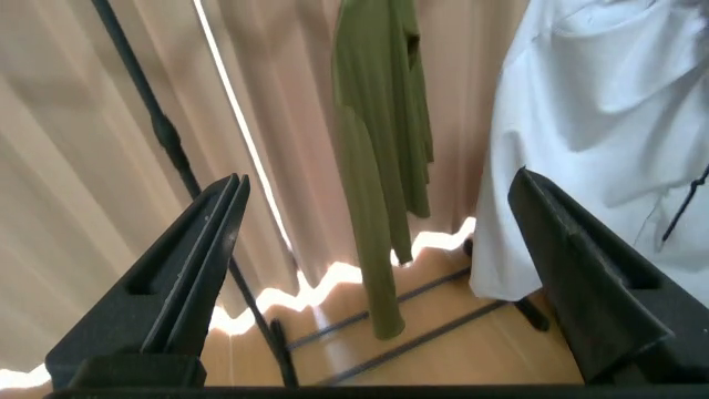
* **pixel (466, 134) farther than pixel (131, 360) by:** 1010 mm
* **pixel (462, 175) farther than pixel (187, 72) by:** 397 mm
* **pixel (340, 205) farther than pixel (129, 229) by:** 179 mm
* **depth to pixel (69, 297):** 1035 mm
* **pixel (131, 360) to pixel (187, 72) dist:** 831 mm
